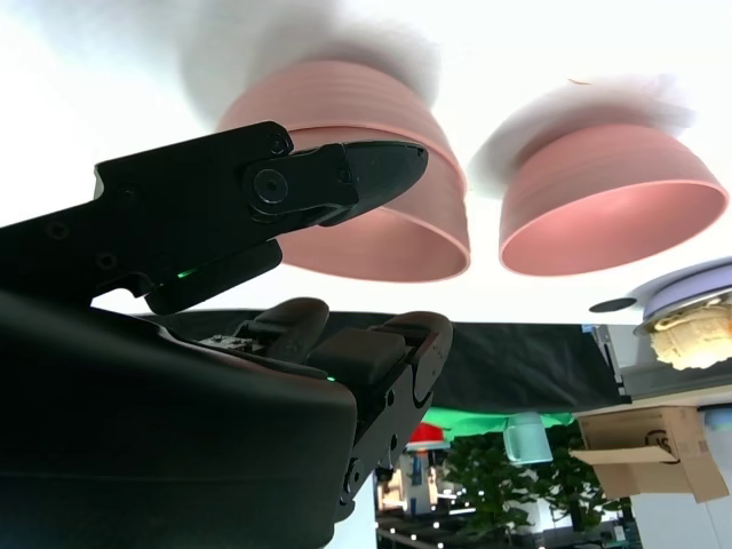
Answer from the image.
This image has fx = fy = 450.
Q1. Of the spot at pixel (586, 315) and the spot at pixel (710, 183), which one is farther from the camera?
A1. the spot at pixel (586, 315)

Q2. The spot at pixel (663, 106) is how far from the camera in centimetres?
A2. approximately 25 centimeters

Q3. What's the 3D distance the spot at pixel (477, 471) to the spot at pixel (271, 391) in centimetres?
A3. approximately 410 centimeters

